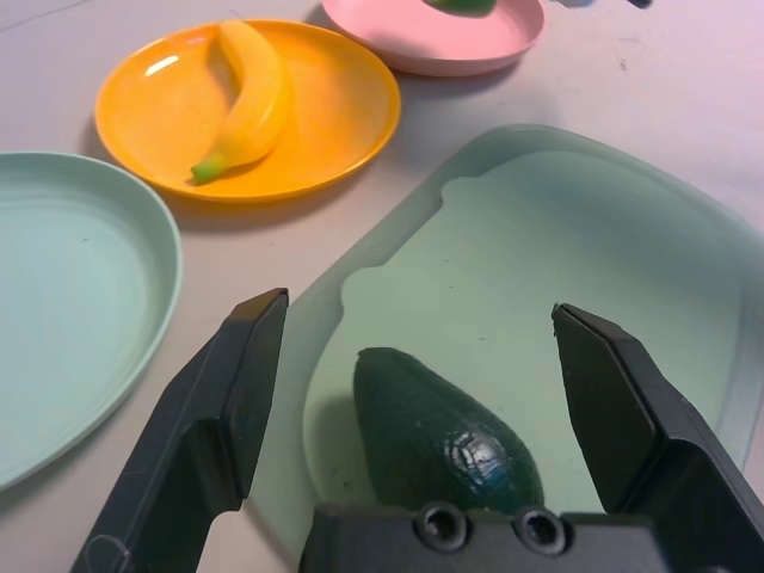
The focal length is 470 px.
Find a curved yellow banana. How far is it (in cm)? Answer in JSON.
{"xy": [253, 125], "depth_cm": 30.4}
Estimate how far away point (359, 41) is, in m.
0.377
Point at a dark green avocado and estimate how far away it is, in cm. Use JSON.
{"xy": [436, 447], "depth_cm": 15.1}
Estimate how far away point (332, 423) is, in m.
0.220
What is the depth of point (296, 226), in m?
0.295
